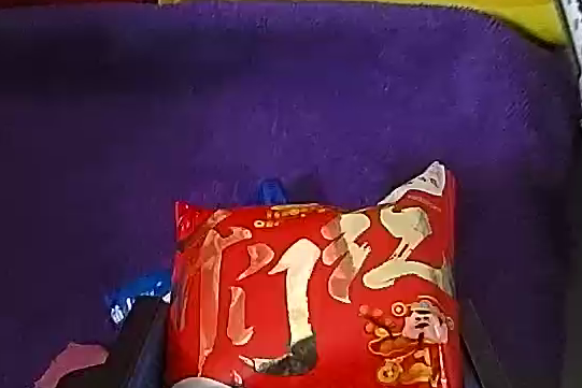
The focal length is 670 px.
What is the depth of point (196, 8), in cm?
19.7
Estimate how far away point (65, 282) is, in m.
0.187
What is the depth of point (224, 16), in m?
0.196
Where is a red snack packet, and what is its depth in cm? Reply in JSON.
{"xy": [304, 314], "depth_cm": 9.9}
